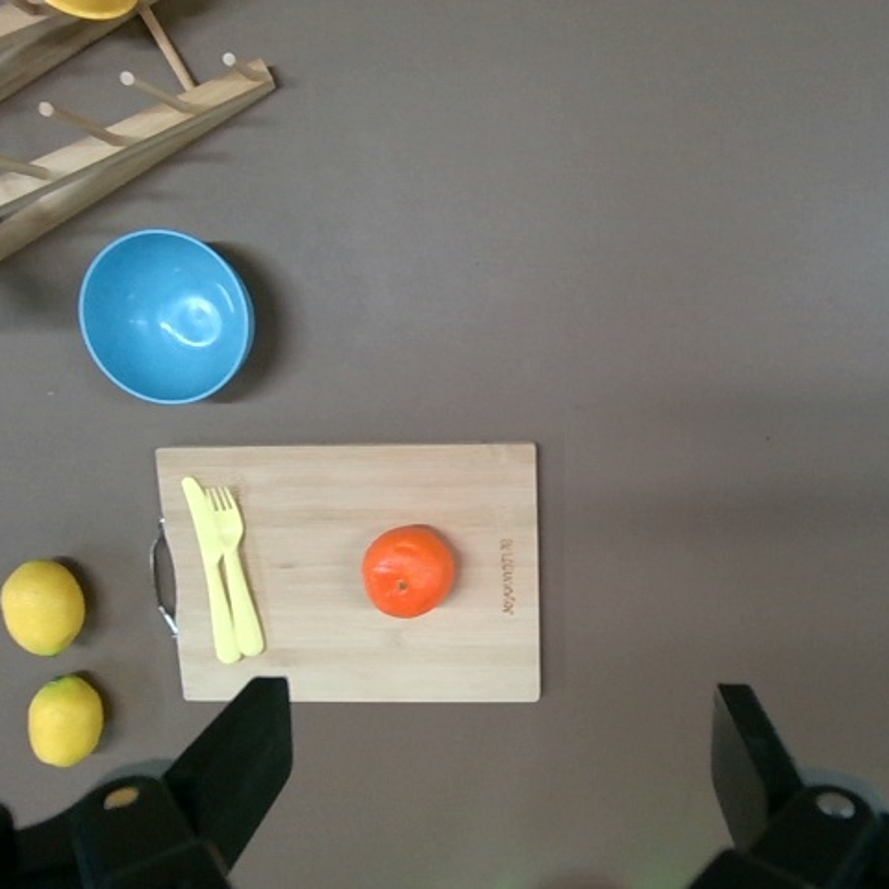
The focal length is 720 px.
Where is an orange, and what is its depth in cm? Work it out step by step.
Position in the image: (408, 563)
Edge pixels: (369, 597), (447, 544)
Span in the image = √((447 − 369)² + (597 − 544)²) = 94 px
Actual span ≈ 7.5 cm
Depth = focal length × actual span ÷ span in the image = 720 × 7.5 ÷ 94 = 57.4 cm
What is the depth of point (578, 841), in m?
0.690
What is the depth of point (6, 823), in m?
0.103
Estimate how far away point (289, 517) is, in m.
0.627
